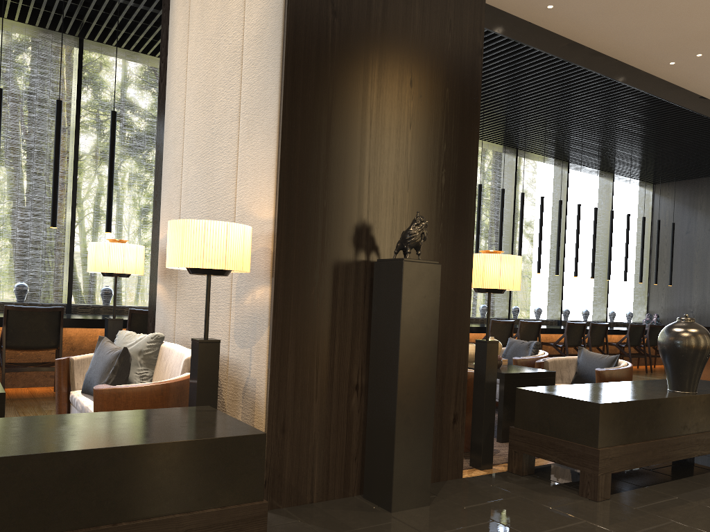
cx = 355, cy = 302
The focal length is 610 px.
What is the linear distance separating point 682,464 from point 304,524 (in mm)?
2805

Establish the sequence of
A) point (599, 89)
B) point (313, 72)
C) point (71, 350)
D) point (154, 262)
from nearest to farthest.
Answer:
point (313, 72)
point (154, 262)
point (71, 350)
point (599, 89)

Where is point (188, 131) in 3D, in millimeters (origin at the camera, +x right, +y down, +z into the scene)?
(-1103, -1128, 4059)

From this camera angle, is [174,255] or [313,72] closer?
[174,255]

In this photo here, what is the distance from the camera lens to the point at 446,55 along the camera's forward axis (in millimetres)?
3390

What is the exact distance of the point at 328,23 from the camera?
9.74 ft

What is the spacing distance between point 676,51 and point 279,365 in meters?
7.03

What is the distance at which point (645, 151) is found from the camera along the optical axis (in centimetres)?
1109

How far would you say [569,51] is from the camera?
7211 millimetres

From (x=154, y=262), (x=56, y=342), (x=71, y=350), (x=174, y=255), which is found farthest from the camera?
(x=71, y=350)

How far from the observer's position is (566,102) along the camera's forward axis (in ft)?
28.6

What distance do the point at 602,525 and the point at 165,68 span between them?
13.6 feet

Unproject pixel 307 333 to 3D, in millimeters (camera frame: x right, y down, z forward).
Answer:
(-229, 151, 2958)

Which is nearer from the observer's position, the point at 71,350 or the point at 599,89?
the point at 71,350

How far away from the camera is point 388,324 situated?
2.98m

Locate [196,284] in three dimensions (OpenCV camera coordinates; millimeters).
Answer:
(-984, -112, 3811)

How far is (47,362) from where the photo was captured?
18.8ft

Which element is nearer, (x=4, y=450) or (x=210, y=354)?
(x=4, y=450)

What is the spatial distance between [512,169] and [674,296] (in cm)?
507

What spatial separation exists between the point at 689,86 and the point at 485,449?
724cm

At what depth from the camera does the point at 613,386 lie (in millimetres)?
3986

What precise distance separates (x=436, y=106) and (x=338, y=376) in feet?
5.14

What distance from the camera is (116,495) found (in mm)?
1894
